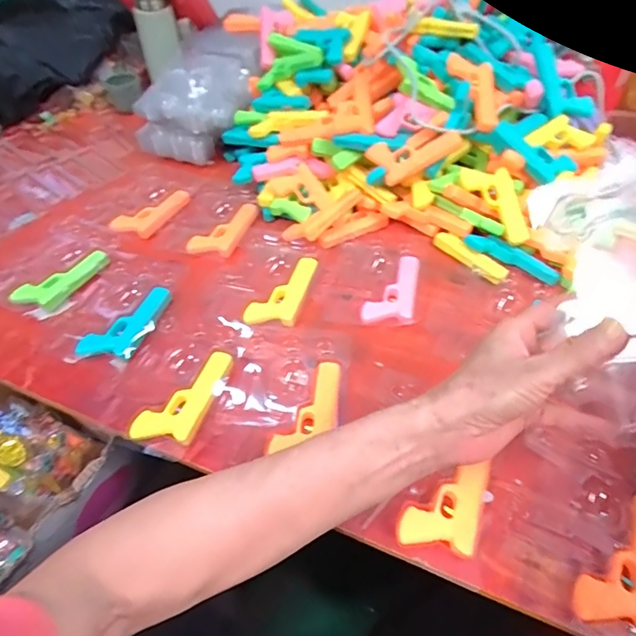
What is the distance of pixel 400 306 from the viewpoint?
536mm

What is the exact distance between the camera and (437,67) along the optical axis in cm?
64.3

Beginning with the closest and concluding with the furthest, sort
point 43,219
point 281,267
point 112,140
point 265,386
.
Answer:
point 265,386, point 281,267, point 43,219, point 112,140

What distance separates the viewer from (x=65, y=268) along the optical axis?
618 millimetres

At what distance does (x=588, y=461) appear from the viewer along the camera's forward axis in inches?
16.21

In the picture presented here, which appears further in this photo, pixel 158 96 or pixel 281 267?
pixel 158 96

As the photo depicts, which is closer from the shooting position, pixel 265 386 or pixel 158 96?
pixel 265 386

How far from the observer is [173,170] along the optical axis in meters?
0.788

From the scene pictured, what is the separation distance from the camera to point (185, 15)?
847 millimetres

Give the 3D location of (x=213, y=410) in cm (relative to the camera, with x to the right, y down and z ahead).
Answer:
(-10.9, 9.6, 46.3)

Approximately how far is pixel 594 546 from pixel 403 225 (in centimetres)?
44.8

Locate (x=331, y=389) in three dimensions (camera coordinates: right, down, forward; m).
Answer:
(0.014, 0.075, 0.466)

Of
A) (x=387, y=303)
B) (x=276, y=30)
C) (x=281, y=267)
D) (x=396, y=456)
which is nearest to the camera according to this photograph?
(x=396, y=456)

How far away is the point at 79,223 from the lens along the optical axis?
654mm

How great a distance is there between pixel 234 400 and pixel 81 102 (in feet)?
2.685

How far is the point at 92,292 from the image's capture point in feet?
1.914

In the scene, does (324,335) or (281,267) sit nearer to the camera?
(324,335)

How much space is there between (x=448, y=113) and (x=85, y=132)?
2.526ft

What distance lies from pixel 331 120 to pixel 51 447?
723mm

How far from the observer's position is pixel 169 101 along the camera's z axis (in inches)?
28.65

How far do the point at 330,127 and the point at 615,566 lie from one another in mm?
598

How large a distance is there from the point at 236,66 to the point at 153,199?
29.2 cm

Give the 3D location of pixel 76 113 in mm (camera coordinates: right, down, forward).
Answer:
(-506, -429, 928)
